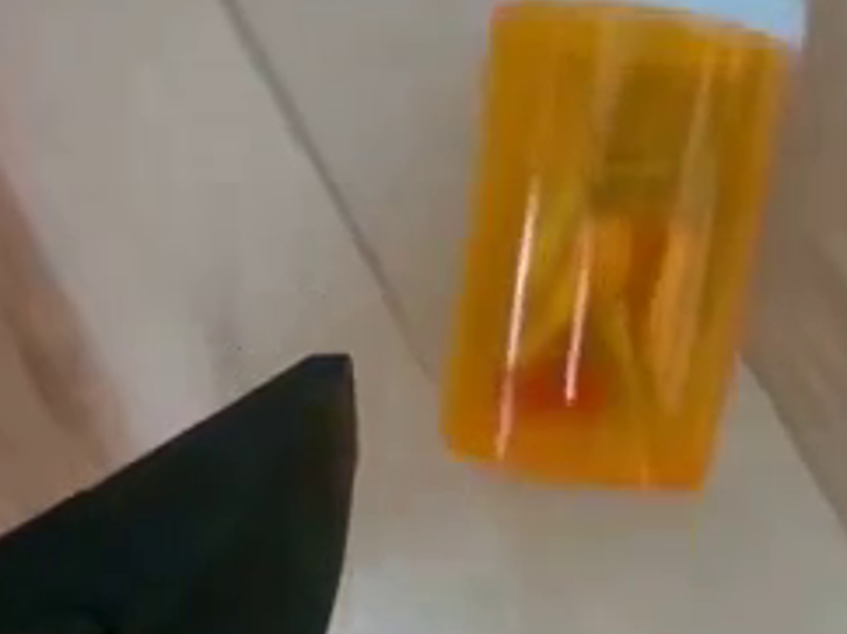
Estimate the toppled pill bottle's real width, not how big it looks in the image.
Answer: About 0.040 metres
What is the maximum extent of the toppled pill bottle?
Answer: About 0.065 metres
